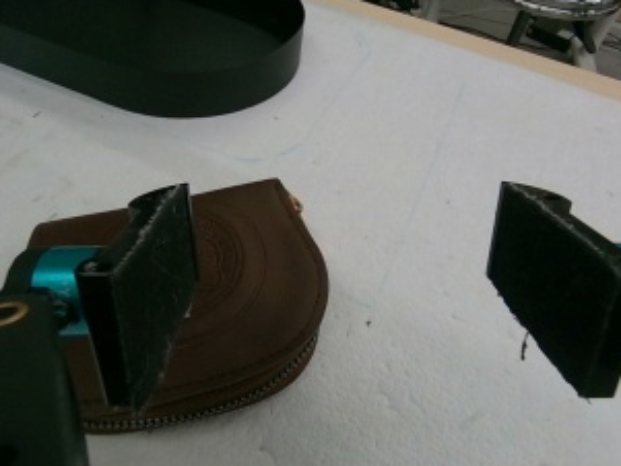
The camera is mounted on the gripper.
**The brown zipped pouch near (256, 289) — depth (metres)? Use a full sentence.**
From where the picture was taken, the brown zipped pouch near (256, 289) is about 0.152 metres away.

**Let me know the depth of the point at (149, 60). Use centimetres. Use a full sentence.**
The camera sees the point at (149, 60) at a depth of 28.8 centimetres.

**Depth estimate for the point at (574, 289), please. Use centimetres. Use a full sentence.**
From where the picture was taken, the point at (574, 289) is about 8.5 centimetres away.

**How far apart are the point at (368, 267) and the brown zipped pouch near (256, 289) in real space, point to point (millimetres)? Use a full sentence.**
Taking depth into account, the point at (368, 267) and the brown zipped pouch near (256, 289) are 67 millimetres apart.

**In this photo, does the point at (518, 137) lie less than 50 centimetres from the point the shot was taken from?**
yes

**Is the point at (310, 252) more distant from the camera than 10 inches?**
no

